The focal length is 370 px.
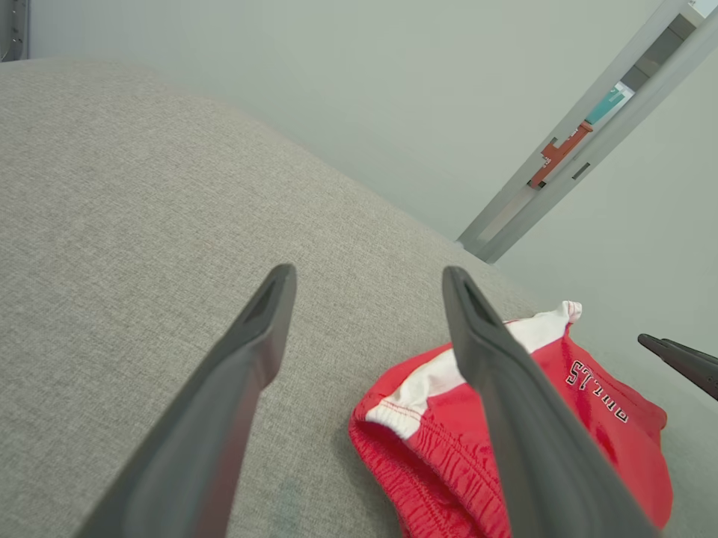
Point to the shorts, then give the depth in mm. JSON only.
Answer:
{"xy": [608, 423], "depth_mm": 283}

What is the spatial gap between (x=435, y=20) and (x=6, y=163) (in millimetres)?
580

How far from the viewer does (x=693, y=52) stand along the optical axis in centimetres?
50.4

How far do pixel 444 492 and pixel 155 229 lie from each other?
0.729ft

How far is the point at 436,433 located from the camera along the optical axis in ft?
0.59

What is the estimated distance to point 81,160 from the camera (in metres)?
0.24

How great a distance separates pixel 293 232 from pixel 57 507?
0.21 m

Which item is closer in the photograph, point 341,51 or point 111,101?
point 111,101

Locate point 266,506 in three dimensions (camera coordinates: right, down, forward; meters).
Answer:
(-0.041, 0.106, 0.162)

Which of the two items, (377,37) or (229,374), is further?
(377,37)

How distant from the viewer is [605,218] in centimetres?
67.0

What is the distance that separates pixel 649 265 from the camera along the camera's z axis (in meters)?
0.70

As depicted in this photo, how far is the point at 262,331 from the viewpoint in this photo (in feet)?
0.26

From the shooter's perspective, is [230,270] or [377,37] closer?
[230,270]

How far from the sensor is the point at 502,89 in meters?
0.59

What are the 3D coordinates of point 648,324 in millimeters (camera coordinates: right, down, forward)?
(633, 122, 782)

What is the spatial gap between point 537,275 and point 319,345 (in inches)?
26.64

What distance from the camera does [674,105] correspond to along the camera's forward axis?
21.53 inches
